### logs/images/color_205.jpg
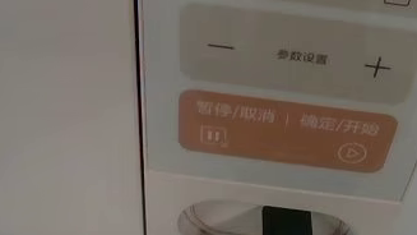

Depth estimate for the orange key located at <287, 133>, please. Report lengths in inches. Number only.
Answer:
5.4
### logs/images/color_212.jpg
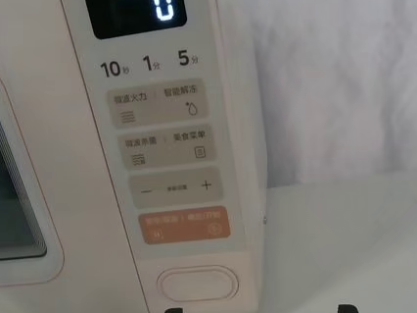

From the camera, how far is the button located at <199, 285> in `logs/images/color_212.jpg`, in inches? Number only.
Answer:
10.5
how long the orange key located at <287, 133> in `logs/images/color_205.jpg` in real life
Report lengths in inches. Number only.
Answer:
2.3
